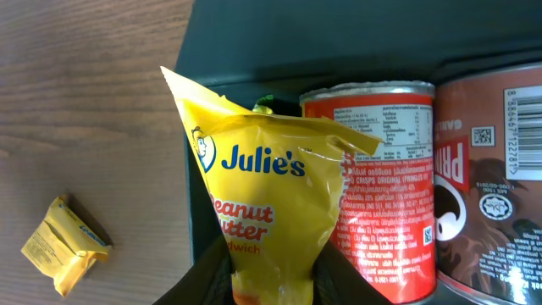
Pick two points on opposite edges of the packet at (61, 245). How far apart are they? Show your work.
True size ≈ 5.9 cm
Edge pixels: (41, 223), (85, 271)
Size in the image = √((85 - 41)² + (271 - 223)²) = 65 px
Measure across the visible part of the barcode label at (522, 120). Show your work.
True size ≈ 3.6 cm
Edge pixels: (522, 87), (522, 180)
Size in the image = 180 - 87 = 93 px
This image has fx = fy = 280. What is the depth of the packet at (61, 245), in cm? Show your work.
Depth = focal length × true size / size in the image = 280 × 5.9 / 65 = 25.4 cm
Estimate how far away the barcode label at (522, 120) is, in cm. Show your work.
Depth = focal length × true size / size in the image = 280 × 3.6 / 93 = 10.8 cm
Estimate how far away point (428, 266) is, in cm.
12.8
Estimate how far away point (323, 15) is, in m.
0.114
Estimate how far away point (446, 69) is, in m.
0.111
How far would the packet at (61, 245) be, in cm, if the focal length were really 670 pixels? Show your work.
Depth = focal length × true size / size in the image = 670 × 5.9 / 65 = 60.8 cm
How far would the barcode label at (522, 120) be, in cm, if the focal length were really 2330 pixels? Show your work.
Depth = focal length × true size / size in the image = 2330 × 3.6 / 93 = 90.2 cm
